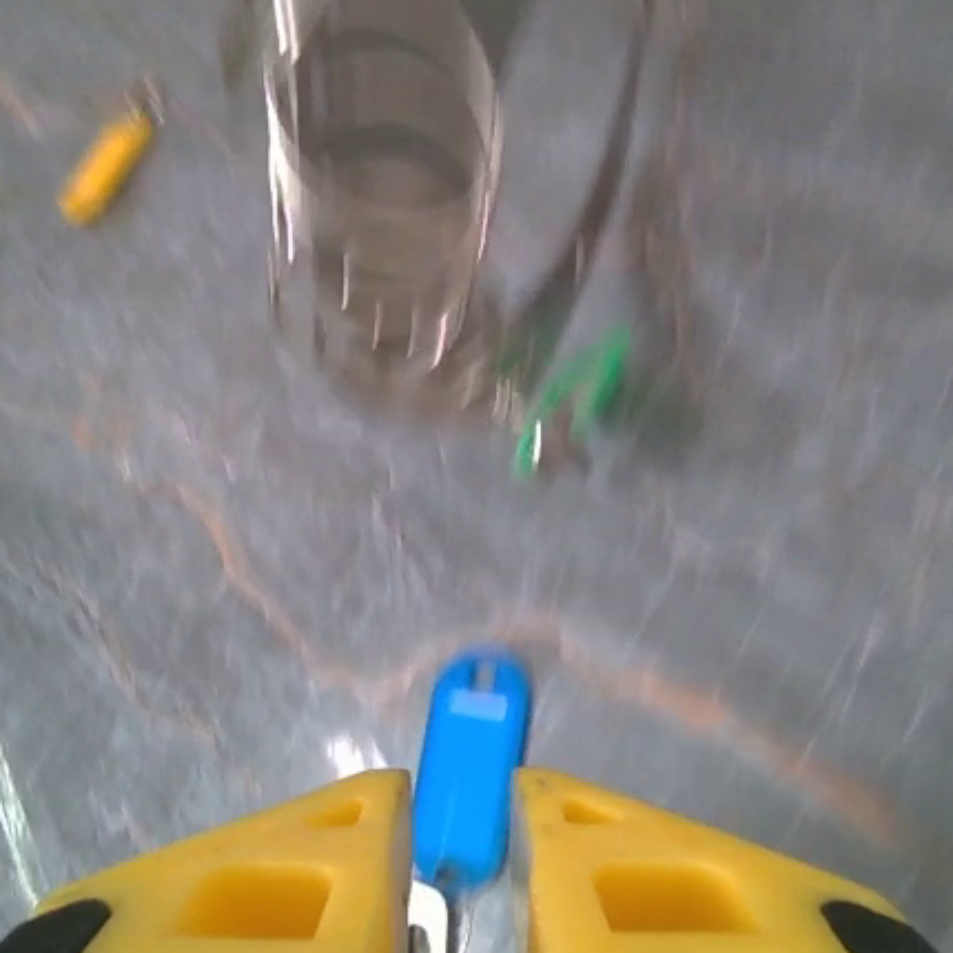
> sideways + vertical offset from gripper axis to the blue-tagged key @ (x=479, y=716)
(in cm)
Shift 0.3 cm right and 5.0 cm down.
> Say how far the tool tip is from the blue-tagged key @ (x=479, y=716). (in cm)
Estimated at 8.8 cm.
